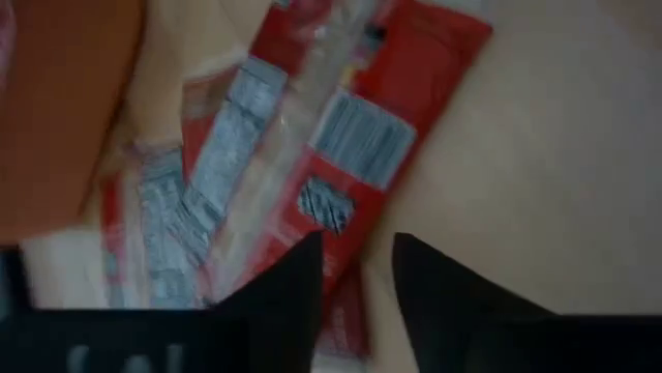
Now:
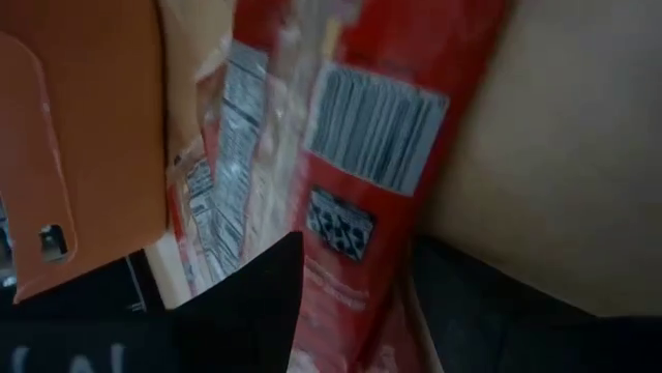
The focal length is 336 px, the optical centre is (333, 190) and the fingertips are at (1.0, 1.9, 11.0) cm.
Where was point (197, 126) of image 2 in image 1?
[176, 118]
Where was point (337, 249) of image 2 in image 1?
[322, 224]
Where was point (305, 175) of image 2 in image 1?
[305, 167]
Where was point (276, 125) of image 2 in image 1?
[286, 128]
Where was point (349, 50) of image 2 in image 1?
[359, 86]
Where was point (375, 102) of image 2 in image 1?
[370, 124]
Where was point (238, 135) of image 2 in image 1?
[238, 130]
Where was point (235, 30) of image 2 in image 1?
[253, 47]
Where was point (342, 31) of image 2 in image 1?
[356, 73]
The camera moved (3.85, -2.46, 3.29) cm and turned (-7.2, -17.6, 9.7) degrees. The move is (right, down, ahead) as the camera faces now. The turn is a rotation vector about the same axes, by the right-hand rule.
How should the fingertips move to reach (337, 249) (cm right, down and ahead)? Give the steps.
Match in image 1: (322, 224)
Lens distortion: small
Corrected for the turn = (322, 224) rotated by (7.2, 17.6, -9.7) degrees = (430, 174)
Shift in x = 430 - 337 = 93 px
Pixels from centre = 430 - 333 = 97 px
Depth = (focal length * move right - pixels from centre * move ahead) / shift = (336 * 3.85 - 97 * 3.29) / 93 = (1293.6 - 319.13) / 93 = 974.47 / 93 = 10.5 cm
Right of the camera = (x - centre x) * depth / focal length = (337 - 333) * 10.5 / 336 = 0.1 cm
Down from the camera = (y - centre y) * depth / focal length = (249 - 190) * 10.5 / 336 = 1.8 cm
Offset = (right, down, depth) - fingertips = (0.1, 1.8, 10.5) - (1.0, 1.9, 11.0) = (-0.9, -0.1, -0.5) cm
Is that point where the fingertips would close? yes
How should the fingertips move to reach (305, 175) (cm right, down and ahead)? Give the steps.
Match in image 1: (305, 167)
Lens distortion: small
Corrected for the turn = (305, 167) rotated by (7.2, 17.6, -9.7) degrees = (402, 119)
Shift in x = 402 - 305 = 97 px
Pixels from centre = 402 - 333 = 69 px
Depth = (focal length * move right - pixels from centre * move ahead) / shift = (336 * 3.85 - 69 * 3.29) / 97 = (1293.6 - 227.01) / 97 = 1066.59 / 97 = 11.0 cm
Right of the camera = (x - centre x) * depth / focal length = (305 - 333) * 11.0 / 336 = -0.9 cm
Down from the camera = (y - centre y) * depth / focal length = (175 - 190) * 11.0 / 336 = -0.5 cm
Offset = (right, down, depth) - fingertips = (-0.9, -0.5, 11.0) - (1.0, 1.9, 11.0) = (-1.9, -2.4, 0.0) cm
Is that point where the fingertips would close? no
